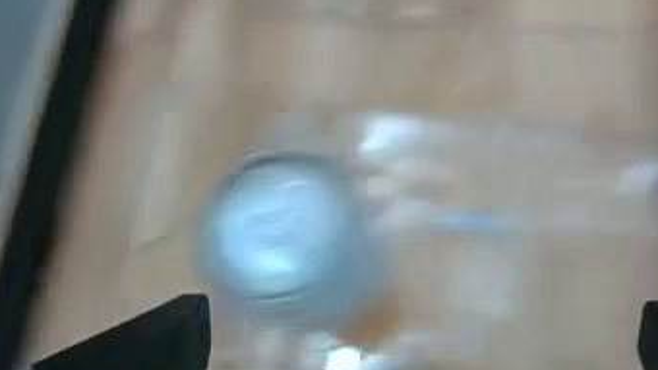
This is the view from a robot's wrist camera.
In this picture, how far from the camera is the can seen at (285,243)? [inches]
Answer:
Somewhere near 7.9 inches.
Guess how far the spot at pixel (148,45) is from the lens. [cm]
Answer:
Its depth is about 37.8 centimeters.
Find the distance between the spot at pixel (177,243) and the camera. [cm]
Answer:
About 34.2 centimeters.
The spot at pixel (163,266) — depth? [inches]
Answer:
It's 13.4 inches away.
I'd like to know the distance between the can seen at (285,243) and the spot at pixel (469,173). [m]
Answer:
About 0.155 meters.
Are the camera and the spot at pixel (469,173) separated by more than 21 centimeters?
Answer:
Yes
